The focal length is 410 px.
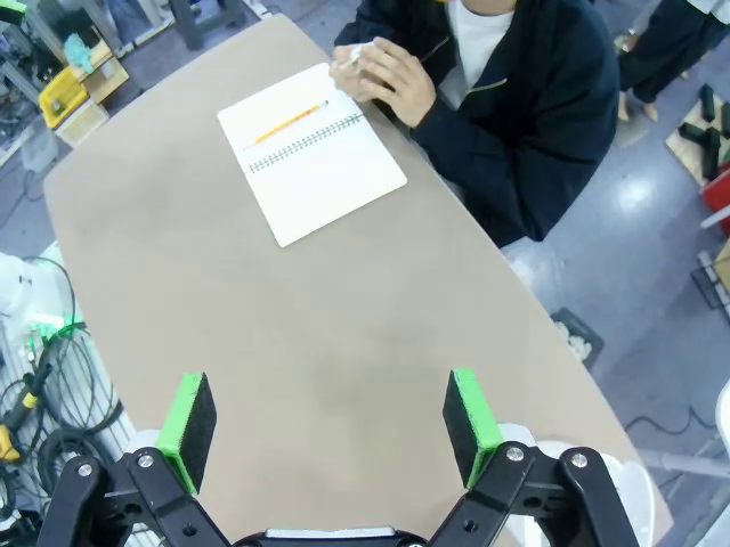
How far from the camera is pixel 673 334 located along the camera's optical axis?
139.1cm

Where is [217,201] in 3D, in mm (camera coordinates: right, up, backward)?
(-230, 130, -612)

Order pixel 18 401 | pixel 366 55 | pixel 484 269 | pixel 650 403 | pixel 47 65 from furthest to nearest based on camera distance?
1. pixel 47 65
2. pixel 650 403
3. pixel 18 401
4. pixel 484 269
5. pixel 366 55

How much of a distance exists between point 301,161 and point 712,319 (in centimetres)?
185.5

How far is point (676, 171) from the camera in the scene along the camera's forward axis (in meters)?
1.563

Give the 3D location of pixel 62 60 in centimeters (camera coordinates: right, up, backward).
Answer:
(-146.0, 107.9, -140.0)

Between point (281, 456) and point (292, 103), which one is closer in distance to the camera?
point (281, 456)

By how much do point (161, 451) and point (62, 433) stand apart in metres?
0.840

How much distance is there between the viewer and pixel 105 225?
0.616m

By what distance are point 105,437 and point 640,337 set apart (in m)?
1.773

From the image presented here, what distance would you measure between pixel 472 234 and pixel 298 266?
254 millimetres

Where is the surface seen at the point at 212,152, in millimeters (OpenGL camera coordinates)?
(-251, 219, -632)

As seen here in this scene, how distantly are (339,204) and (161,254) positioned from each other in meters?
0.290

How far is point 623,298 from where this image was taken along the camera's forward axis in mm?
1442

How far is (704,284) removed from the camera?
1423mm

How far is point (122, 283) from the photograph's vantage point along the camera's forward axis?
0.591m

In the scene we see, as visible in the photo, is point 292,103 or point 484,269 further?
point 292,103

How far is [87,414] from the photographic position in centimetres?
67.9

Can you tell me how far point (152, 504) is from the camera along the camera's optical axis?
7.4cm

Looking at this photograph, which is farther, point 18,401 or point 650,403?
point 650,403

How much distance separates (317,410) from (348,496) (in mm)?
126

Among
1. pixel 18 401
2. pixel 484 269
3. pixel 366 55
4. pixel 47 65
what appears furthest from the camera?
pixel 47 65

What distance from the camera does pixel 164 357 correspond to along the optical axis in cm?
56.3
